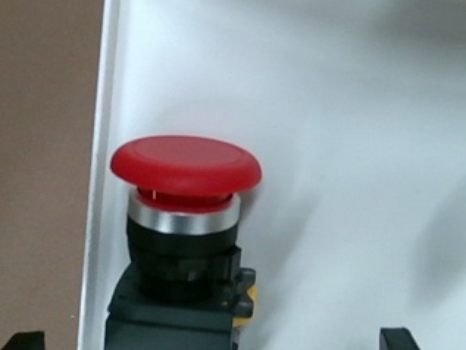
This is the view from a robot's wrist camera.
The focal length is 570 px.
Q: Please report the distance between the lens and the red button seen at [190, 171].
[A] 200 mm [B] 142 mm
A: B
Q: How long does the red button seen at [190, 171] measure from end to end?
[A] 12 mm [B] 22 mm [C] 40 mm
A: C
